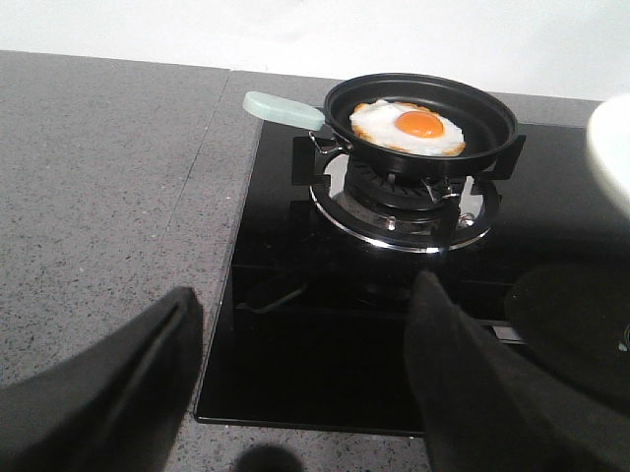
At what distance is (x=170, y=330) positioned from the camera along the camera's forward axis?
0.10 metres

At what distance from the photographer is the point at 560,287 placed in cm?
38.2

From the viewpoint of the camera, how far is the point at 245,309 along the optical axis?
1.133ft

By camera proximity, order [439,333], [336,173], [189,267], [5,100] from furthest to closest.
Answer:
1. [5,100]
2. [336,173]
3. [189,267]
4. [439,333]

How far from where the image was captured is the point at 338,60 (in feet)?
2.22

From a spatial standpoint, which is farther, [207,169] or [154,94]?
[154,94]

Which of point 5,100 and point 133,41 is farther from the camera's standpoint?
point 133,41

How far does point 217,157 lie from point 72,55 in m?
0.34

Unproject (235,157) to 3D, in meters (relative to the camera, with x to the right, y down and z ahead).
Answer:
(-0.084, -0.059, 0.508)

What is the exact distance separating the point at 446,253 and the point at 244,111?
314mm

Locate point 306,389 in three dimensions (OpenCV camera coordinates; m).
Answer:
(-0.006, 0.109, 0.300)

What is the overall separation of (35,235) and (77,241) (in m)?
0.03

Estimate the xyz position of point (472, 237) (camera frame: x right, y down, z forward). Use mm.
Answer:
(132, 20, 411)

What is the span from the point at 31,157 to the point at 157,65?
0.26 m

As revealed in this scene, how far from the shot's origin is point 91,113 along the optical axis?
55.8 centimetres

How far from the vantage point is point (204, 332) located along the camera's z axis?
328 mm

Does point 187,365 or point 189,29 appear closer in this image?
point 187,365

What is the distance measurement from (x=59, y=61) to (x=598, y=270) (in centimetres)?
68.6

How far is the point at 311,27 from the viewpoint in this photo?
65.0cm

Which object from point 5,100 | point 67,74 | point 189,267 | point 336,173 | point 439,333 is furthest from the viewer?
point 67,74

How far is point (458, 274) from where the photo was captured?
0.39 metres

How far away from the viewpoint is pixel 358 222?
40.9cm

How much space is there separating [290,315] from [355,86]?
239 mm
